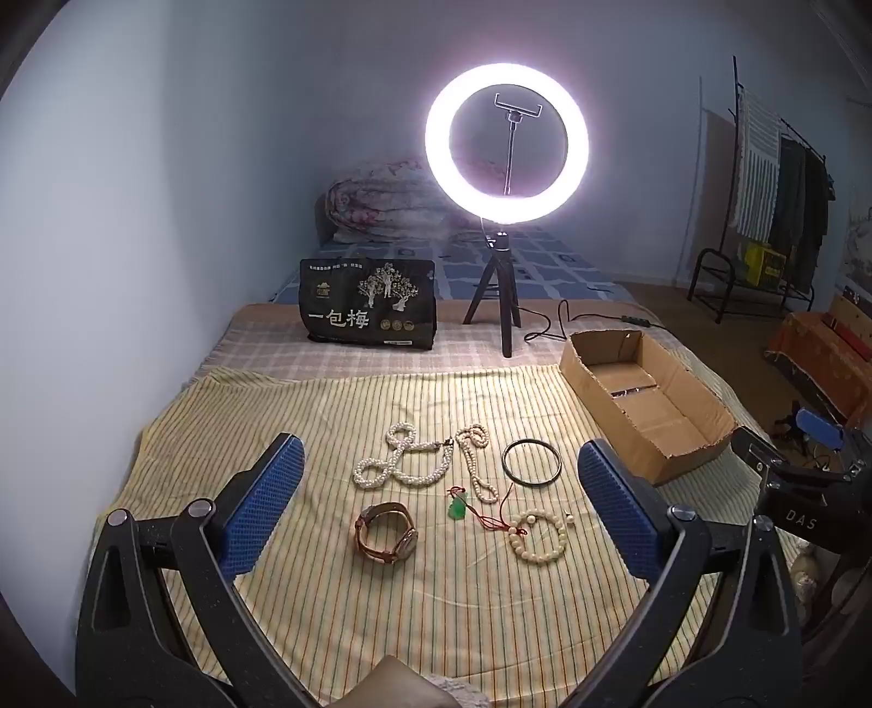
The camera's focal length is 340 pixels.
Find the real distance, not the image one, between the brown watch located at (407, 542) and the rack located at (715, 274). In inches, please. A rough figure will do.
Roughly 86 inches.
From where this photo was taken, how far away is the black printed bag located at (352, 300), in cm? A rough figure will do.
Roughly 55 centimeters.
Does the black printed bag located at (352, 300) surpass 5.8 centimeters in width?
Yes.
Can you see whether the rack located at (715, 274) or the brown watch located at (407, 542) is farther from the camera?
The rack.
